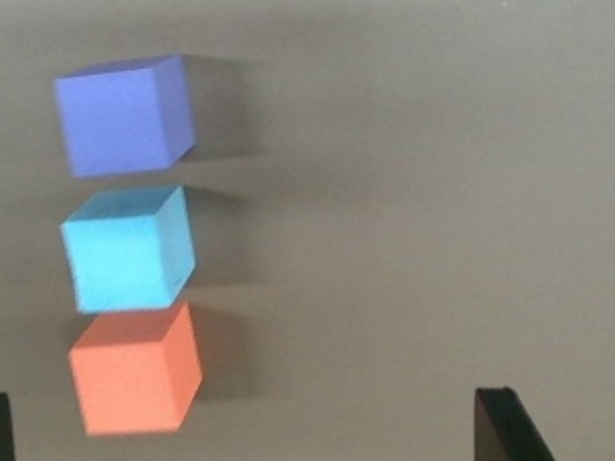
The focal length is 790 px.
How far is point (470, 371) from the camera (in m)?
0.523
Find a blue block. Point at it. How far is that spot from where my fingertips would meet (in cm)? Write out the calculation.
Where the fingertips would meet: pixel (244, 403), depth ≈ 16.4 cm
Blue block: pixel (126, 241), depth ≈ 46.8 cm
Forward = object depth - fingertip depth = 46.8 - 16.4 = 30.4 cm
Right of the fingertips ≈ -9.1 cm
Down from the fingertips ≈ 1.4 cm
Total distance = √(forward² + right² + down²) = √(30.4² + (-9.1)² + 1.4²) = 31.8 cm
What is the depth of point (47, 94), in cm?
51.9
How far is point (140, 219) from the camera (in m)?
0.464
